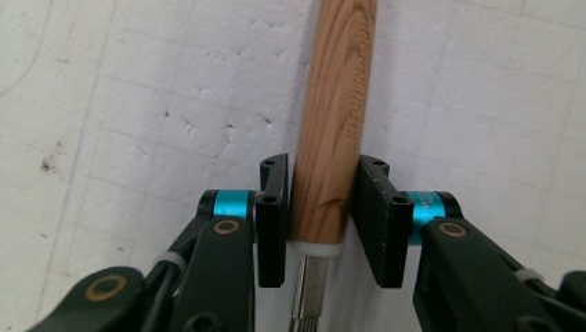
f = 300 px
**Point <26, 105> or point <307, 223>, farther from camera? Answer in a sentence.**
Seen from the camera, of point <26, 105> and point <307, 223> the further one is point <26, 105>.

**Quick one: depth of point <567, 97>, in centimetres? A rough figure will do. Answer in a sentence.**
Point <567, 97> lies at roughly 11cm from the camera.

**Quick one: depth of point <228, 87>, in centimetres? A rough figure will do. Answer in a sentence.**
The camera sees point <228, 87> at a depth of 11cm.

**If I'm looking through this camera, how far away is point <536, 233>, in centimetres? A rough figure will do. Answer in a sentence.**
The distance from the camera to point <536, 233> comes out to 11cm.

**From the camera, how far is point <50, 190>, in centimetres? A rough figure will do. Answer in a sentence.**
Measured from the camera, point <50, 190> is 12cm away.

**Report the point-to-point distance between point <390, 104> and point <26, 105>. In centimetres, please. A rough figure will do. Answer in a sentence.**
Measured in 3D, the distance from point <390, 104> to point <26, 105> is 14cm.

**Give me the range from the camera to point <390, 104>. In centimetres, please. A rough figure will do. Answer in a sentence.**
The camera is separated from point <390, 104> by 11cm.

